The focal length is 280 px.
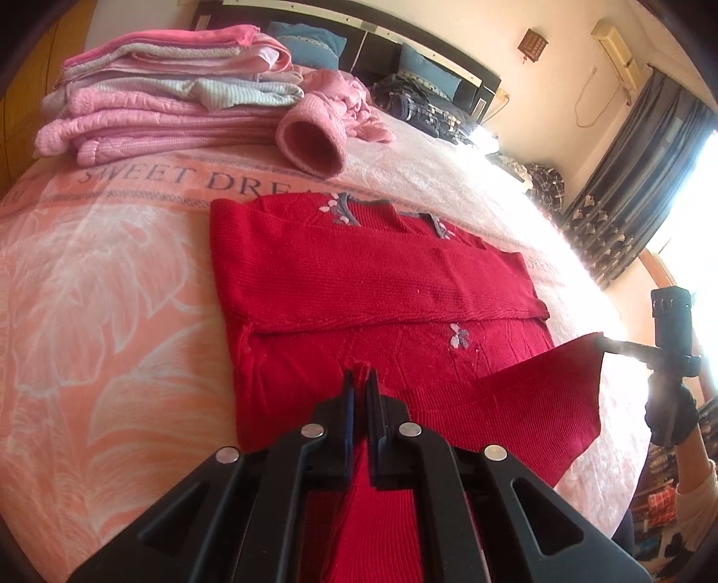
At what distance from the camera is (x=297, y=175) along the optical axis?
35.6 cm

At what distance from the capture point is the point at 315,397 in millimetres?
178

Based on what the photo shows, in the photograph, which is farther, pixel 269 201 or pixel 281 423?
pixel 269 201

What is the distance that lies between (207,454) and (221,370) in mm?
60

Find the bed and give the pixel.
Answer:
(112,314)

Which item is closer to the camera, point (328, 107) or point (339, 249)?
point (339, 249)

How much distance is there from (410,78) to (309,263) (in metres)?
1.461

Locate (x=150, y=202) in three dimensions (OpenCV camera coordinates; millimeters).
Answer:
(-226, -112, 221)

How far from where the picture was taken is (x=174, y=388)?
5.67 inches

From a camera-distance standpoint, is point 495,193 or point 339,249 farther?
point 495,193

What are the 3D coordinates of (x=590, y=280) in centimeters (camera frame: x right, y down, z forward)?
(89.1, -9.2, 77.4)

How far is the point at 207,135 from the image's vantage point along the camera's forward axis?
1.036 feet

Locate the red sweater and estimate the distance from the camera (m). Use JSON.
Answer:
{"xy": [368, 278], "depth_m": 0.261}

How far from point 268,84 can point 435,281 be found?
1.301 feet

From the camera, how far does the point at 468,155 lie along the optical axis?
3.534 feet

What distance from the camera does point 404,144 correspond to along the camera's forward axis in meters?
0.717

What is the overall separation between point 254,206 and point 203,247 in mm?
81

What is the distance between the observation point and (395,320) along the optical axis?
245 mm

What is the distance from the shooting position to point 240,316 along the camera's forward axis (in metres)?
0.182
